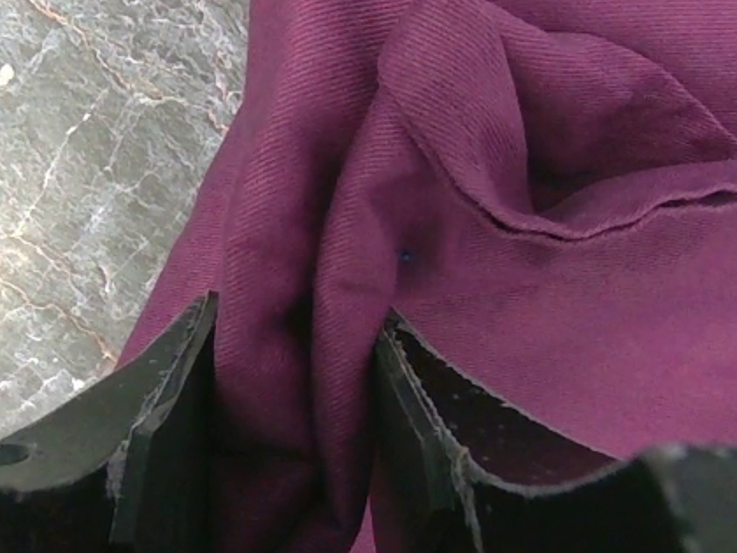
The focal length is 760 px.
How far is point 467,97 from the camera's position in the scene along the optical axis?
0.369 ft

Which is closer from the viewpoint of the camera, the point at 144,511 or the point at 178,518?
the point at 144,511

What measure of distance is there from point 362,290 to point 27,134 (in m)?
0.105

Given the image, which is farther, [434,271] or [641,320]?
[641,320]

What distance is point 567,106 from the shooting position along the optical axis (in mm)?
134

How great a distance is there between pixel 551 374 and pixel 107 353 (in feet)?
0.360

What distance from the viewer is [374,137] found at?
111 mm

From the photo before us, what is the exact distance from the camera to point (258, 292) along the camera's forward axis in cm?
10.9

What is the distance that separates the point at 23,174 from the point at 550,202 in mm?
121

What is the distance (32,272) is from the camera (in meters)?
0.181

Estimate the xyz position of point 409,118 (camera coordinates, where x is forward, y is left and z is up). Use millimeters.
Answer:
(110, -6, 23)

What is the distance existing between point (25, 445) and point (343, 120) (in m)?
0.062

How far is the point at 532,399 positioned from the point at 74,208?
116mm

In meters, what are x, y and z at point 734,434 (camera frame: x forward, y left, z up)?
(0.193, -0.087, -0.038)

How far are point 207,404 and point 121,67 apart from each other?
0.314 feet

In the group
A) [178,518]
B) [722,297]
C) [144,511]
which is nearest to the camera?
[144,511]

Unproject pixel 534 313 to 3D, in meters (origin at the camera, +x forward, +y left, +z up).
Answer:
(0.161, -0.034, -0.007)

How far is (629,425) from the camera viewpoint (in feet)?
0.605

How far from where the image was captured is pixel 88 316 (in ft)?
0.620

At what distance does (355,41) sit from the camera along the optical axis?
0.359 feet

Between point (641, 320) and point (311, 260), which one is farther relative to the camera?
point (641, 320)

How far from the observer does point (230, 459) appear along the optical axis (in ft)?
0.401

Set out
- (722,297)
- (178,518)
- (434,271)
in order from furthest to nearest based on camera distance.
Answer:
(722,297), (434,271), (178,518)
